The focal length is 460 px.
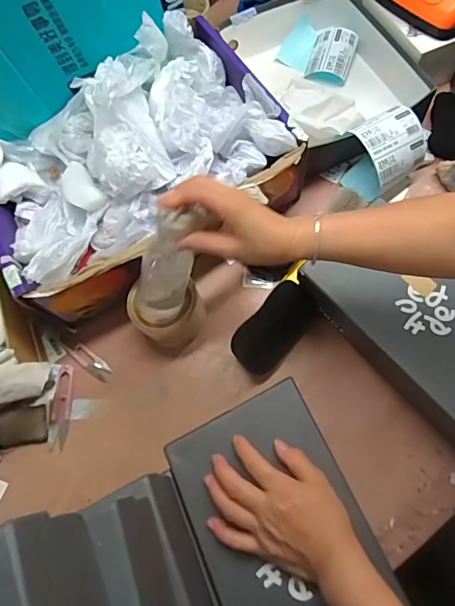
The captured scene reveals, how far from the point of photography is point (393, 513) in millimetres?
584

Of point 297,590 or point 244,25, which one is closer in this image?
point 297,590

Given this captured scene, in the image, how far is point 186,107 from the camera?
1.827ft

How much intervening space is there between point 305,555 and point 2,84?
66.2cm

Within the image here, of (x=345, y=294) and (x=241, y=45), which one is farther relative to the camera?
(x=241, y=45)

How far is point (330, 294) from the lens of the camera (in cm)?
56.9

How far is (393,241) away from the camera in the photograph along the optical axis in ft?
1.390

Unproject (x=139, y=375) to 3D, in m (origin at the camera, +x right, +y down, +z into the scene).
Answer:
(-0.115, 0.089, 0.673)

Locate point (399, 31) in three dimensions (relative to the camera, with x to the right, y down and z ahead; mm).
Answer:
(283, -449, 660)

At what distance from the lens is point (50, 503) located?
637 mm

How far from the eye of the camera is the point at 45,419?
653 mm

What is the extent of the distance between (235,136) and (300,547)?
46.7cm

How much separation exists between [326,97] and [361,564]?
55.9 centimetres

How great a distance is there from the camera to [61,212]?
0.606 metres

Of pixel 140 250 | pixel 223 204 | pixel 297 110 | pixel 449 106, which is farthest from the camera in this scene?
pixel 449 106

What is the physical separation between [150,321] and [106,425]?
6.21 inches

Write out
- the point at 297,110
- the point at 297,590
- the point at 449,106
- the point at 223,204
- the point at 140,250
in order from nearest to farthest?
the point at 223,204 < the point at 297,590 < the point at 140,250 < the point at 297,110 < the point at 449,106

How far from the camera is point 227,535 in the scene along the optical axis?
50.2 centimetres

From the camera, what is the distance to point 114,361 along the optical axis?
67.8 centimetres

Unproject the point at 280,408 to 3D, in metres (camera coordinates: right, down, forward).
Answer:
(0.064, 0.112, 0.548)

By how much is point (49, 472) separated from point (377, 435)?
41.2 centimetres

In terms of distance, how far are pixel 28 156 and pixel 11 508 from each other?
45.5 centimetres

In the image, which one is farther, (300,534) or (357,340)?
(357,340)
